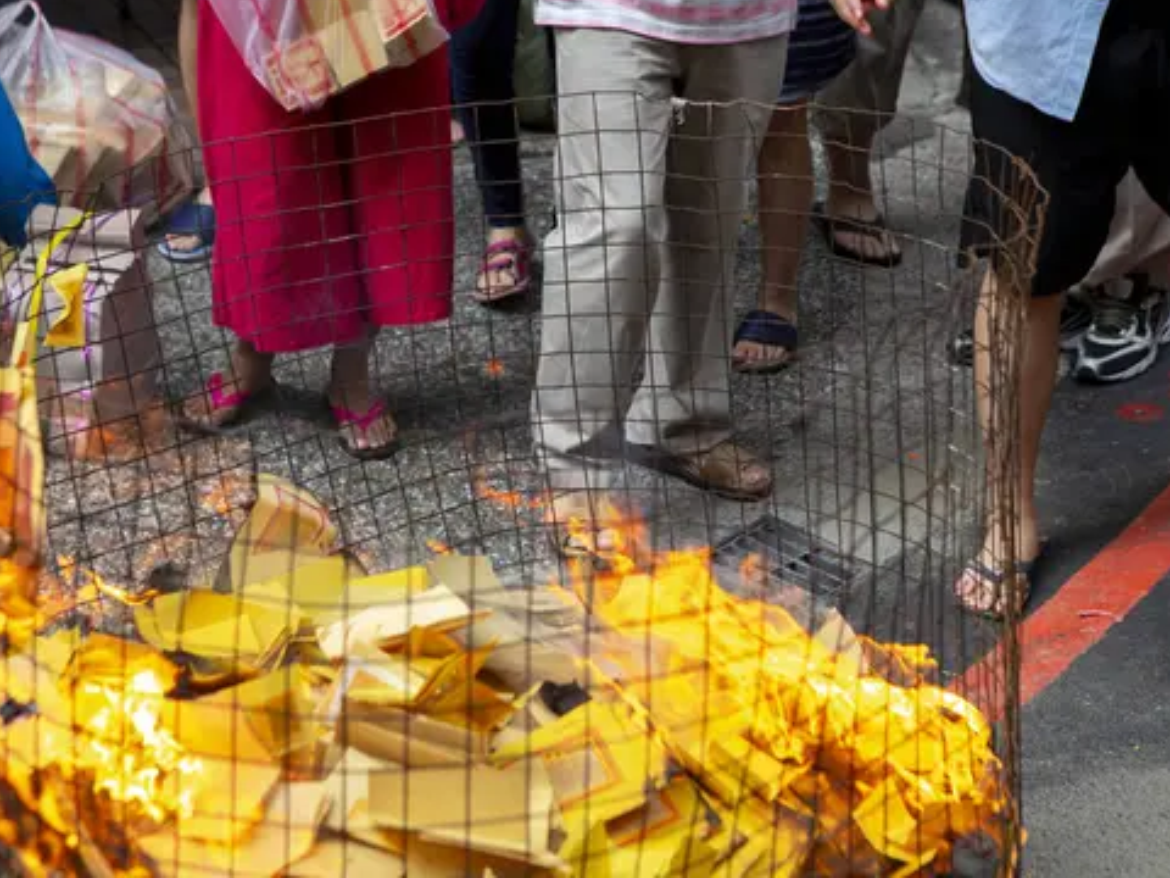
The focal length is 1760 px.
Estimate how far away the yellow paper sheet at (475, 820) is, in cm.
222.5
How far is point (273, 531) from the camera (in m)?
2.801
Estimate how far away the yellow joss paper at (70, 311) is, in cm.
261.5
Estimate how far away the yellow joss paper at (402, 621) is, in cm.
250.8
